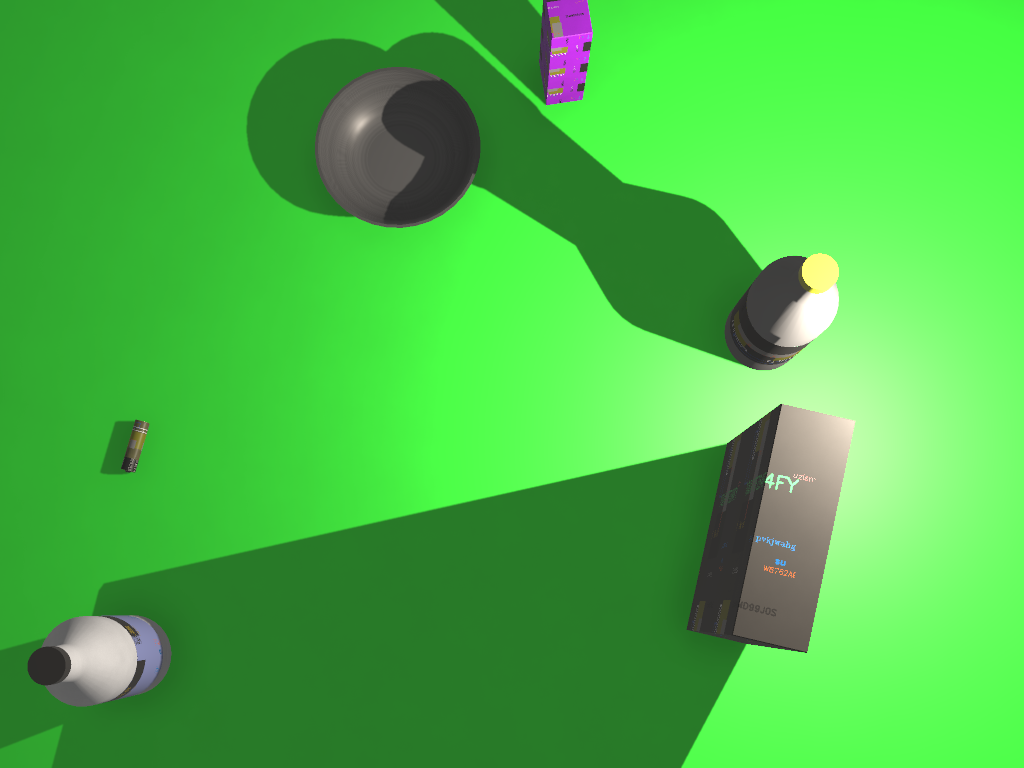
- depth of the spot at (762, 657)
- about 1.60 m
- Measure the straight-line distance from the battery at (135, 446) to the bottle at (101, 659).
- about 0.29 m
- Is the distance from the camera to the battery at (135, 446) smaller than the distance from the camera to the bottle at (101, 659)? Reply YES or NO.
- NO
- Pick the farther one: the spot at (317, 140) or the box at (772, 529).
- the spot at (317, 140)
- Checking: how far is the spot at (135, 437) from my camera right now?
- about 1.61 m
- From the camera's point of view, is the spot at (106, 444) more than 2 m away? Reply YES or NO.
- NO
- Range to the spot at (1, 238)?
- about 1.65 m
